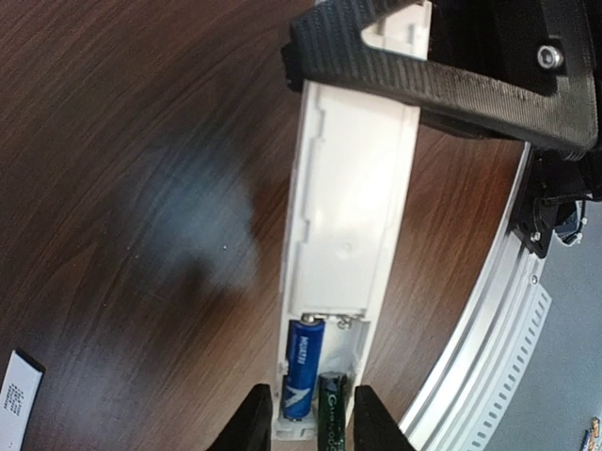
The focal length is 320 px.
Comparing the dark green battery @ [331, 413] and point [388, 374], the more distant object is point [388, 374].
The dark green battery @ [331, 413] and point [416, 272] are 6.7 inches apart.
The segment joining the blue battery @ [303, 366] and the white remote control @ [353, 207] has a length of 2.0 inches.
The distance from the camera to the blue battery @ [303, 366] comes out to 3.5 inches.
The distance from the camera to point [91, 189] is 7.1 inches.
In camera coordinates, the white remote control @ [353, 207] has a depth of 3.1 inches.
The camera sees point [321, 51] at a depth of 2.4 inches.
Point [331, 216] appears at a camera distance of 3.1 inches.
